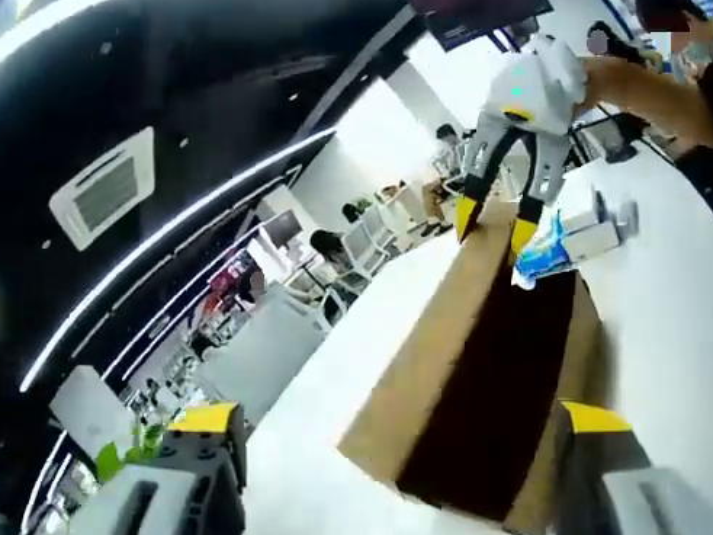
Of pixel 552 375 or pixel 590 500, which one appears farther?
pixel 552 375

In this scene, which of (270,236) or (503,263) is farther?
(270,236)

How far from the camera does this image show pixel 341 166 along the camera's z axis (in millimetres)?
5143

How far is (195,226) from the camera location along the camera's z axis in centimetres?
396.3

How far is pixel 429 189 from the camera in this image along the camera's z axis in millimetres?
3576

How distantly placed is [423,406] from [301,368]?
39.08 inches

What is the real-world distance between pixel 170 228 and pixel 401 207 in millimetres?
3221

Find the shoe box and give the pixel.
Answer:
(488, 388)

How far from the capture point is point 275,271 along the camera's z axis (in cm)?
485.8

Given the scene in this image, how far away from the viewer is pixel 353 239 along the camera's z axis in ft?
9.968

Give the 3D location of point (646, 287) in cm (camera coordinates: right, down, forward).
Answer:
(38.4, 2.4, 26.9)

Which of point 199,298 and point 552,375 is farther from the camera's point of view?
point 199,298

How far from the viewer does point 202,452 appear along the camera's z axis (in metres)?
0.071

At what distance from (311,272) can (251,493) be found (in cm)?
307.3

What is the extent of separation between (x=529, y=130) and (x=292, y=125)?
13.772 ft

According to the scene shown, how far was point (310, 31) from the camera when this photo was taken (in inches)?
89.83

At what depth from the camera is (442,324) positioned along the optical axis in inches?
8.46

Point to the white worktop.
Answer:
(691, 359)

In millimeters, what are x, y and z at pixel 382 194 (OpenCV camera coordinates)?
(399, -1157, 4722)
